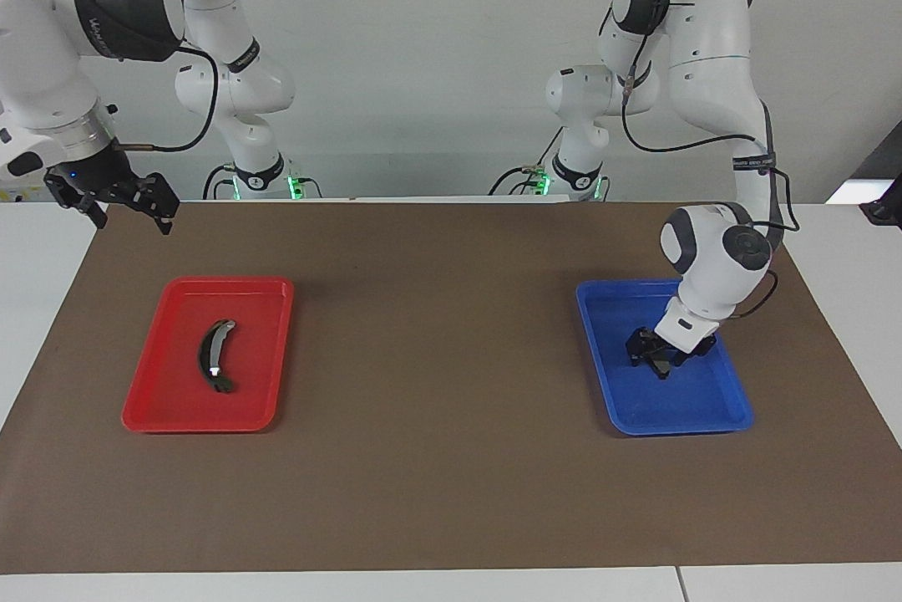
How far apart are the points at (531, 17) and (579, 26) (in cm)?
14.9
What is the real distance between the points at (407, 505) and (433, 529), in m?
0.06
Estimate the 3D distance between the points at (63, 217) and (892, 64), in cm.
249.4
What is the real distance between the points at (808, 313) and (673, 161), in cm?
106.8
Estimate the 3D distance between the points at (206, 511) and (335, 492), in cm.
20.6
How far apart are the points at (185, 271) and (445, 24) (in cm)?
104.0
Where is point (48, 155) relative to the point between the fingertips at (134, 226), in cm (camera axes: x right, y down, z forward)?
1.3, -4.7, -18.6
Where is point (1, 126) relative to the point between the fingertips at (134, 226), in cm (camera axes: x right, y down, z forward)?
-3.2, -7.6, -19.1
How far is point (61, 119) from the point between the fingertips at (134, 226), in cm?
22.6
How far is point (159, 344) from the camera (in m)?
0.99
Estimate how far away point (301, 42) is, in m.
1.54
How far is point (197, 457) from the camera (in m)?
0.88
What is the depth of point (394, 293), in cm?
108.8
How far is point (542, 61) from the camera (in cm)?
162.4
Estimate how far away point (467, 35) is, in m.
1.55
